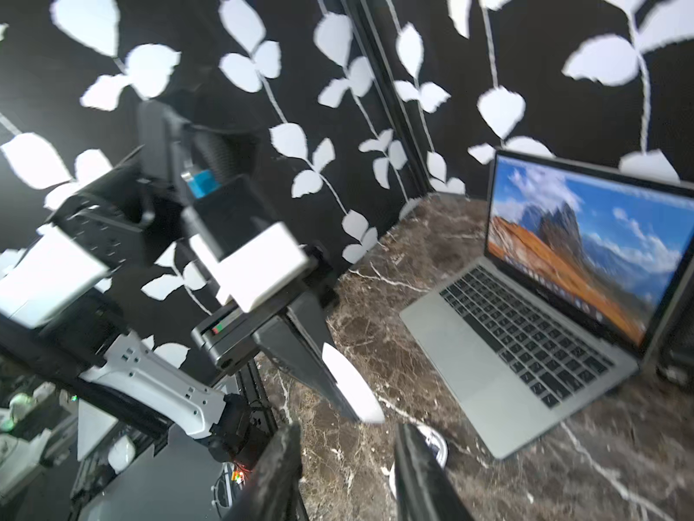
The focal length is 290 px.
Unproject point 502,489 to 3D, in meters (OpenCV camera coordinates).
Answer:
(0.190, 0.262, 0.354)

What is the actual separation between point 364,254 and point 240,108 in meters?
0.461

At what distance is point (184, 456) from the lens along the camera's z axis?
0.646m

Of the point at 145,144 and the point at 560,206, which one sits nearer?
the point at 145,144

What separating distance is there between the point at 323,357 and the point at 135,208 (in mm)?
170

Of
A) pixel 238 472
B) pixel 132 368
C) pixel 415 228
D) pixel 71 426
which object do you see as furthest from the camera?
pixel 71 426

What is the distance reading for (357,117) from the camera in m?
0.795

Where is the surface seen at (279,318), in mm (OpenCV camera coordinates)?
(-41, 33, 176)

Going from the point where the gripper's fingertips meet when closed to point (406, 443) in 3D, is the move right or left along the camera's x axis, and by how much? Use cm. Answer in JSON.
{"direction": "right", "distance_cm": 1.7}

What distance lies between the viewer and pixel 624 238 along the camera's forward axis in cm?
34.3

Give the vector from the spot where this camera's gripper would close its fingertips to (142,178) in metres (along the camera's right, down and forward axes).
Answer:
(-0.141, -0.106, 0.108)

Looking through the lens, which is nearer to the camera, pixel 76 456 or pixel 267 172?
pixel 267 172

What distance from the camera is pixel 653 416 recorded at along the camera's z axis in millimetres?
335

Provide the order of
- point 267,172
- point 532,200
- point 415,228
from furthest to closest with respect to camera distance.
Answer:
point 415,228
point 267,172
point 532,200

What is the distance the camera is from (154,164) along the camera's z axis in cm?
19.1

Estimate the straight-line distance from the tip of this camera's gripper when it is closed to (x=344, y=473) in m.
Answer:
0.449

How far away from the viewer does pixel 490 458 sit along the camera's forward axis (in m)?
0.381

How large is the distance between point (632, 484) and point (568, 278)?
0.235 meters

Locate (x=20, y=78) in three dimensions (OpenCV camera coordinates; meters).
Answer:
(-0.542, -0.281, 0.483)

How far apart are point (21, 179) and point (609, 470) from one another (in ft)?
3.153

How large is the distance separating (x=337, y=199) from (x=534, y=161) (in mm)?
495

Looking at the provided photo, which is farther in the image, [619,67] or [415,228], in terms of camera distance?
[415,228]

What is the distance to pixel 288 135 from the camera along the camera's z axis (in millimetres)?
720

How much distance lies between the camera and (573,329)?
1.432 ft

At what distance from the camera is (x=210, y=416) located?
45.8 centimetres

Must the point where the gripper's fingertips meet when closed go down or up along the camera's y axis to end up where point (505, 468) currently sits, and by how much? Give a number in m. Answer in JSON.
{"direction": "down", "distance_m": 0.193}

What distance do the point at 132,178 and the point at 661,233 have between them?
48.9 cm
